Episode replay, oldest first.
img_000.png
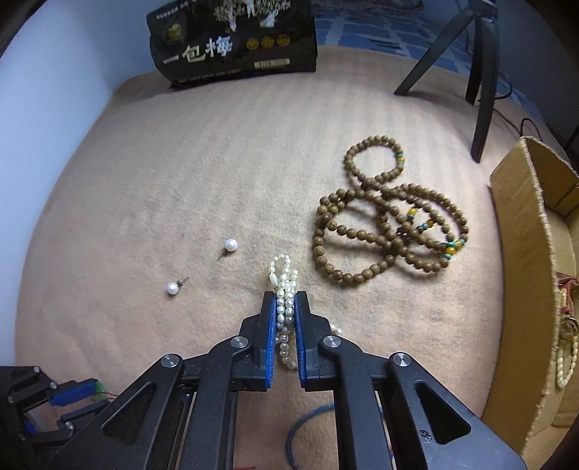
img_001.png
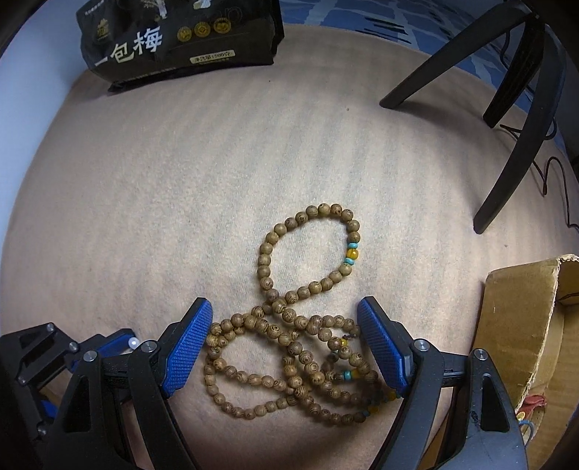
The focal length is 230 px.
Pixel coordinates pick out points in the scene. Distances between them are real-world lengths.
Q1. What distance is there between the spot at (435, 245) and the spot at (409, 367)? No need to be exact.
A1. 0.08 m

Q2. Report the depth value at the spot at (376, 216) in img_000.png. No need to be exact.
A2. 0.15 m

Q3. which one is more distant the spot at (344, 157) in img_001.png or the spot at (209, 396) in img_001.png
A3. The spot at (344, 157) in img_001.png

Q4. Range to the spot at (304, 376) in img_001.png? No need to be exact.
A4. 0.10 m

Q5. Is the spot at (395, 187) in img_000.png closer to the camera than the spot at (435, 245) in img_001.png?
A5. No

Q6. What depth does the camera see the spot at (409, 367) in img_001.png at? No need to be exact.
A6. 0.06 m

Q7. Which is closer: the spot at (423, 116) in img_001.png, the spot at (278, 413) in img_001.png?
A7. The spot at (278, 413) in img_001.png

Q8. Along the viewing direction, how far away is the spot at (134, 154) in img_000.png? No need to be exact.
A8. 0.22 m

